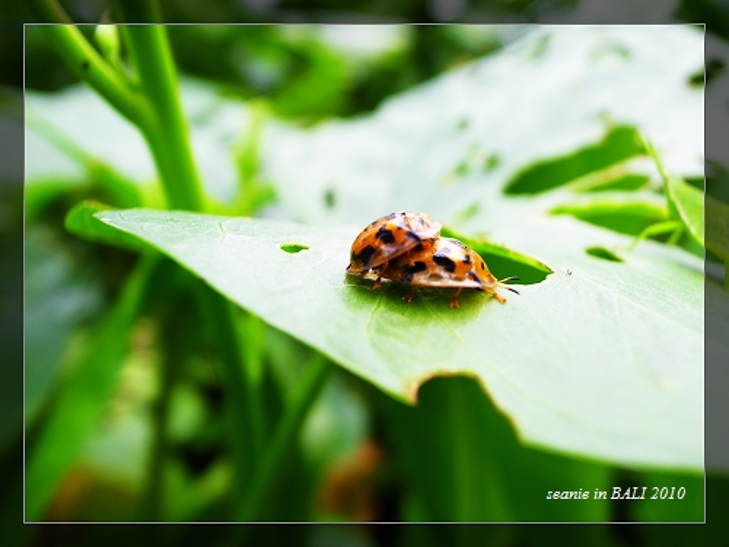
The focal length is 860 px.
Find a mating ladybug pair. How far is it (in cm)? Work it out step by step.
Location: (419, 257)
Opposite edges: (355, 239), (516, 292)
Apparent size = sqrt((516 - 355)^2 + (292 - 239)^2) = 169 px
Physical size: about 1.6 cm
Depth = focal length * physical size / apparent size = 860 * 1.6 / 169 = 8.1 cm
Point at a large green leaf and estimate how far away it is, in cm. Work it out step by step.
Location: (521, 347)
Opposite edges: (96, 216), (700, 378)
Apparent size = sqrt((700 - 96)^2 + (378 - 216)^2) = 625 px
Physical size: about 5.3 cm
Depth = focal length * physical size / apparent size = 860 * 5.3 / 625 = 7.3 cm
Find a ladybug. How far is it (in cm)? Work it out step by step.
Location: (445, 269)
Opposite edges: (388, 263), (518, 277)
Apparent size = sqrt((518 - 388)^2 + (277 - 263)^2) = 131 px
Physical size: about 1.2 cm
Depth = focal length * physical size / apparent size = 860 * 1.2 / 131 = 7.9 cm
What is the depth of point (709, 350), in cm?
7.3
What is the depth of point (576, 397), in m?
0.067
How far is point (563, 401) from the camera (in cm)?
6.7
